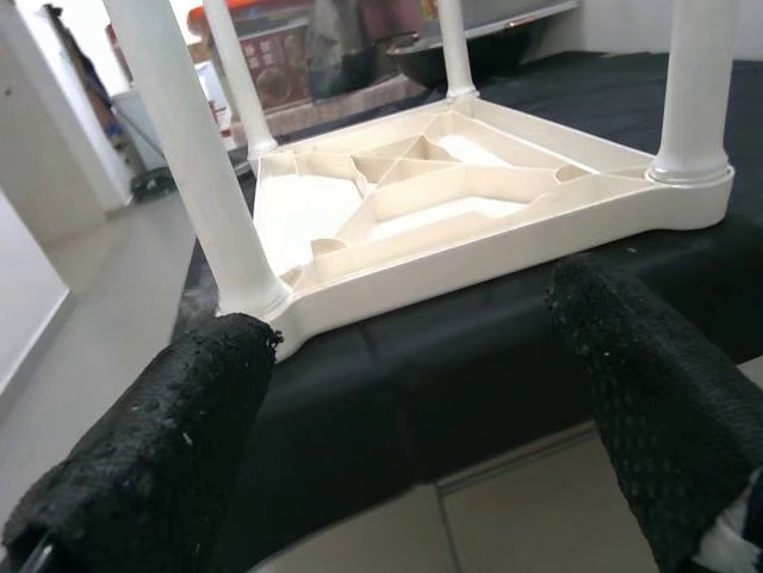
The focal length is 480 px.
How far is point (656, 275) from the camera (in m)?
0.321
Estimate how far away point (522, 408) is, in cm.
33.5
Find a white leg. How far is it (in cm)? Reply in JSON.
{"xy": [152, 42], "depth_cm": 24.0}
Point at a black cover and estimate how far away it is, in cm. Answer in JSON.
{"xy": [676, 411], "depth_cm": 6.5}
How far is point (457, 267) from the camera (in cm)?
34.5
